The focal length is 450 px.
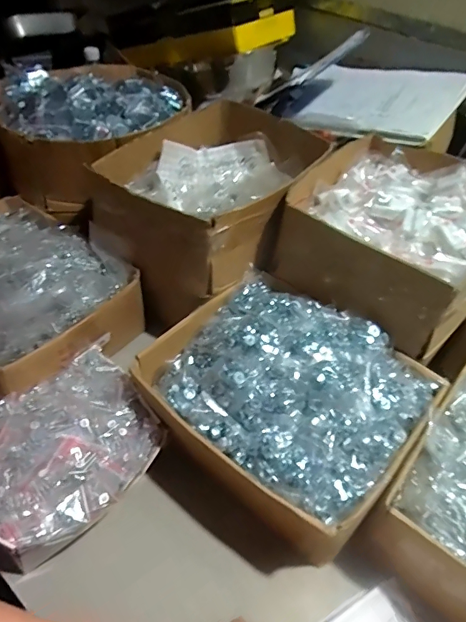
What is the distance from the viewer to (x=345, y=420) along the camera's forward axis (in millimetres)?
496

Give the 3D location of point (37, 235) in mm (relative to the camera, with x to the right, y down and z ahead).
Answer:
(-303, -117, 700)

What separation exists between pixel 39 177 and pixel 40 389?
14.38 inches

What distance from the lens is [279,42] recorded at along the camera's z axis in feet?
2.98

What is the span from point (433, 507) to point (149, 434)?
0.32 metres

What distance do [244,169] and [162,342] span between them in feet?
1.32

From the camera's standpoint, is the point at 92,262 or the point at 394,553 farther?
the point at 92,262

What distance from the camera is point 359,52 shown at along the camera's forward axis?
3.086ft

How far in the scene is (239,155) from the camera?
82.5 cm

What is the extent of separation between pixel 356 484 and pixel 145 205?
0.43 m

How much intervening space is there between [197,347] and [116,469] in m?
0.18

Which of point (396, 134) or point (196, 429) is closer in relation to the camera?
point (196, 429)

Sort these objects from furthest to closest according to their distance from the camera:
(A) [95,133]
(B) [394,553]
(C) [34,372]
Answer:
(A) [95,133]
(C) [34,372]
(B) [394,553]

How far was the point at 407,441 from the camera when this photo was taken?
0.51m

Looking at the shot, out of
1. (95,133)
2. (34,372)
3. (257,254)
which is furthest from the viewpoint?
(95,133)

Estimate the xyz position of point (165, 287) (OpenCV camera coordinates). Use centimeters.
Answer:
(-10.4, -3.7, 70.0)

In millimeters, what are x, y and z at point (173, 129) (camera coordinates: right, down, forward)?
(-98, -300, 750)

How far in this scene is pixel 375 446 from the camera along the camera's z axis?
1.615 feet

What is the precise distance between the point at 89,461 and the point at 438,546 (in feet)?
1.23

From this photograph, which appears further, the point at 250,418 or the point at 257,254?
the point at 257,254

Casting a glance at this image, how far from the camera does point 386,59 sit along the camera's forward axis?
0.91m

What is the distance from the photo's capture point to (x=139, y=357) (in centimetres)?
56.5

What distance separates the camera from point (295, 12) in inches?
36.94
